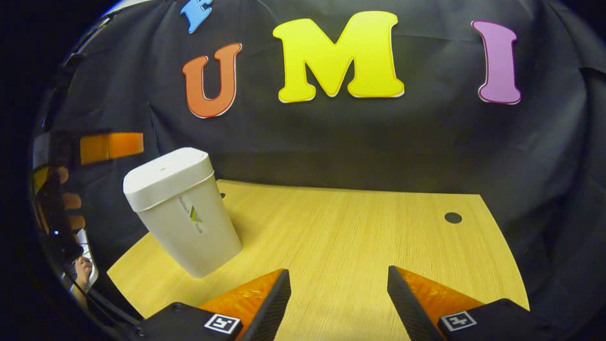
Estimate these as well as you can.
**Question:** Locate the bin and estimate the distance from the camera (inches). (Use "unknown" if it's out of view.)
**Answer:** 182,216, 14.0 inches

